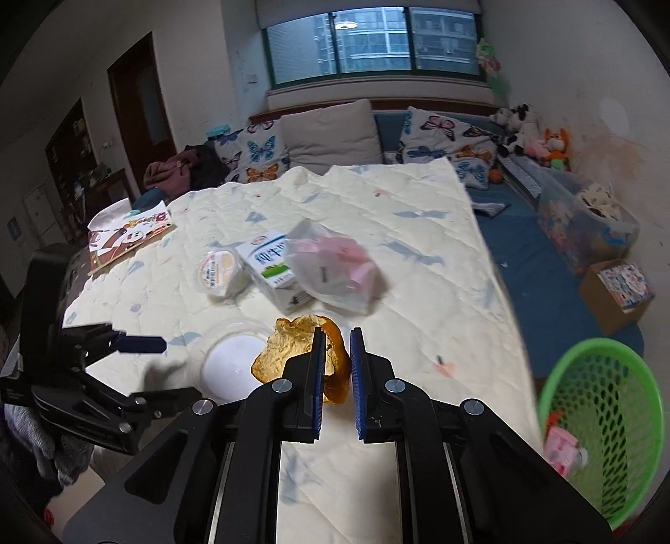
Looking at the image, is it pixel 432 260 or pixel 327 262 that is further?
pixel 432 260

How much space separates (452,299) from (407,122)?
1449 mm

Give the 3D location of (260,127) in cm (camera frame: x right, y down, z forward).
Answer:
(-52.4, -98.1, 151.6)

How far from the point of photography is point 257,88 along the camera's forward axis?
182.4 centimetres

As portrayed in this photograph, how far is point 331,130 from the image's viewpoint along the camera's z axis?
1405 mm

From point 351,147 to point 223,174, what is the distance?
92.4 centimetres

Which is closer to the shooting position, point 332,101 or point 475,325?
point 475,325

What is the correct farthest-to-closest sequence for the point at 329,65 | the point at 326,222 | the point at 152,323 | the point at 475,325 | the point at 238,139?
the point at 329,65 → the point at 238,139 → the point at 326,222 → the point at 152,323 → the point at 475,325

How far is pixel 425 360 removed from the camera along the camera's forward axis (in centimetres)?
20.9

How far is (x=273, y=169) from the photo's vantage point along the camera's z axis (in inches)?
62.03

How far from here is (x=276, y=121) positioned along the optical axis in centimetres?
150.1

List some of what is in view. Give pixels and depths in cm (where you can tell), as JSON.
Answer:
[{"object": "milk carton", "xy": [272, 268], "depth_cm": 26.5}, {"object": "orange peel", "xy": [293, 351]}, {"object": "cream quilt", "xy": [398, 201], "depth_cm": 44.1}, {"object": "green basket", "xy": [603, 423]}]

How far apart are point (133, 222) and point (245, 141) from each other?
1.269m

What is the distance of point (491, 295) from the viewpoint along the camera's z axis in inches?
9.75

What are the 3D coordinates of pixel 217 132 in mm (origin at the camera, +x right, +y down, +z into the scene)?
(-955, -1103, 1692)

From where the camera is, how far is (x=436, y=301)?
10.18 inches

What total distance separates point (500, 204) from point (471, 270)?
100.0 cm

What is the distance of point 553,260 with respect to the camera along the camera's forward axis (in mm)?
682
